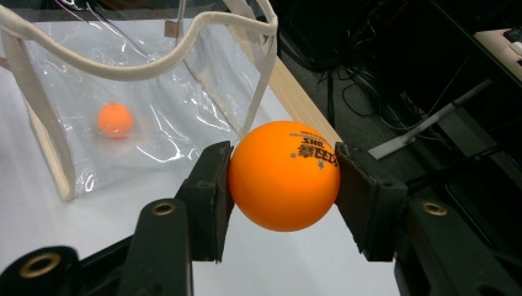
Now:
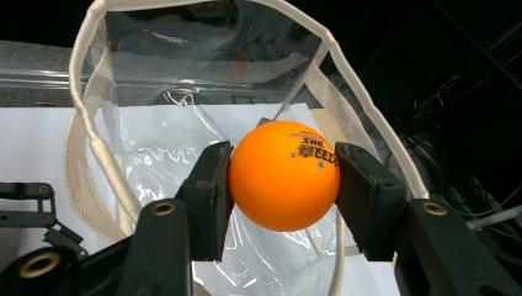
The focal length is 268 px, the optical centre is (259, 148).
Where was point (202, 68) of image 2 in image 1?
out of view
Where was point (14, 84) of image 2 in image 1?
out of view
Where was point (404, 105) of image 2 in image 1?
[338, 35]
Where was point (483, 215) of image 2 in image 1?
[415, 126]
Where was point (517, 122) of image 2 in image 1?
[432, 36]
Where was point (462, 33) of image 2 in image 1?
out of view
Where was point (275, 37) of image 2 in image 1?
out of view
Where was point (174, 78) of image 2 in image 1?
out of view
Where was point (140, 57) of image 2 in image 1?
out of view
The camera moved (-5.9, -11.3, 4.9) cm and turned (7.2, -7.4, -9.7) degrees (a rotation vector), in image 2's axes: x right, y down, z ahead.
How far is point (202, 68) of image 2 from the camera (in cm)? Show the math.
Match in image 1: out of view, so can't triangulate
Estimated depth ≈ 31.4 cm
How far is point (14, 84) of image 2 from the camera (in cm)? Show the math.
Match in image 1: out of view, so can't triangulate
Estimated depth ≈ 100.6 cm
